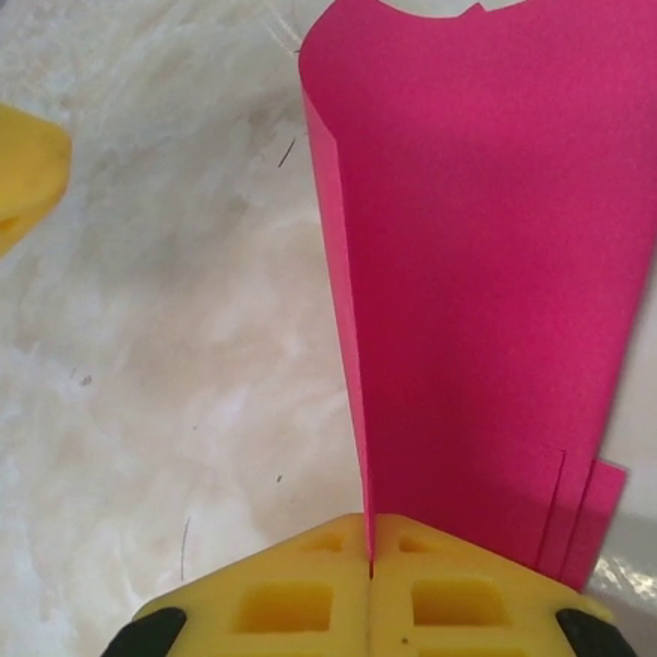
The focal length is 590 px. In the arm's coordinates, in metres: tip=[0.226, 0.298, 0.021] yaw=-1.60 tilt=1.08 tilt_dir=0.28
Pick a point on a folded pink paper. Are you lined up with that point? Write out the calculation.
Folded pink paper: pixel (492, 255)
Going straight down, the gripper lands at: (413, 556)
Error right in the image ~ 0.022 m
Error up in the image ~ 0.053 m
Image right, in the arm's axes = (cos(yaw), sin(yaw)) = (cos(-1.60), sin(-1.60)) = (-0.029, -1.000)
Image up, in the arm's axes = (-sin(yaw), cos(yaw)) = (1.000, -0.029)
Move = error right * image right + error up * image up = 0.022 * (-0.029, -1.000) + 0.053 * (1.000, -0.029) = (0.052, -0.024) m
Target = tip + move = (0.226, 0.298) + (0.052, -0.024) = (0.278, 0.274) m
Length of the move = sqrt(0.052**2 + (-0.024)**2) = 0.057 m
Lined up (within 0.02 m)? 0.057 >= 0.02, so no
